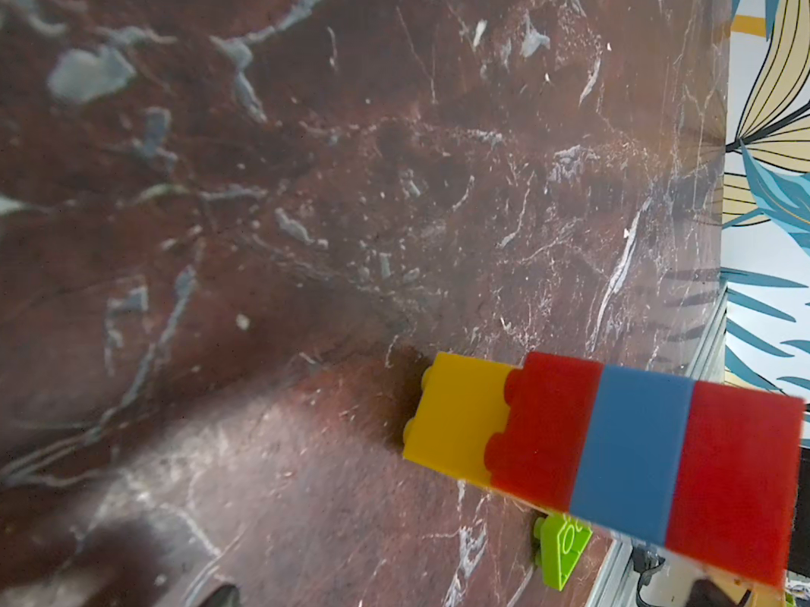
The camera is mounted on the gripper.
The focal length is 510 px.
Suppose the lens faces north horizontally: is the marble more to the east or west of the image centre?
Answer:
west
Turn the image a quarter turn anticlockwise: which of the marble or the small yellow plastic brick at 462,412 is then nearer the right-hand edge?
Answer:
the small yellow plastic brick
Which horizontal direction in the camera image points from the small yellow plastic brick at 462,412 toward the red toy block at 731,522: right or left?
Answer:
right
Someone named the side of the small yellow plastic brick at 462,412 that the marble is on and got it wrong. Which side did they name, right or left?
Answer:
right
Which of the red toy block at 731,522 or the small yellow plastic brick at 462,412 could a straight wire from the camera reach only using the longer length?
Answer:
the small yellow plastic brick
